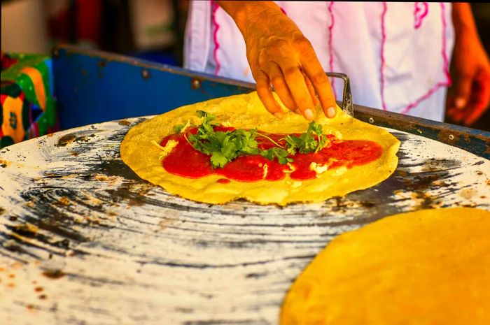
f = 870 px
### Who's closer to the camera, the metal handle or the spot at pixel (450, 273)?
the spot at pixel (450, 273)

### Calculate the distance from the spot at pixel (257, 150) to the metal handle located at (346, 94).
0.175 m

### What's the distance from my viewpoint to the spot at pixel (257, 150)?
1.102 m

### Quick one: depth of the spot at pixel (315, 193)?
1.017 m

### Work out how far the spot at pixel (346, 265) is from the camera's viewpoint.
0.898 m

### distance from the spot at pixel (450, 273) to the spot at pixel (346, 265)?
0.105 m

